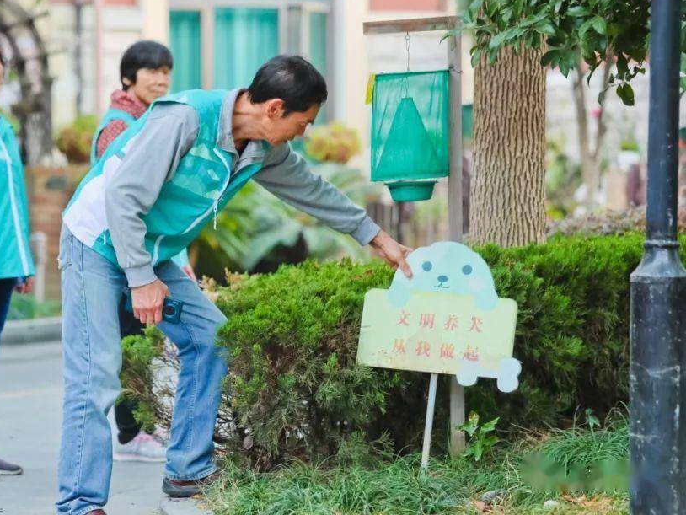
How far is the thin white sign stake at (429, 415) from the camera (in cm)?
956.3
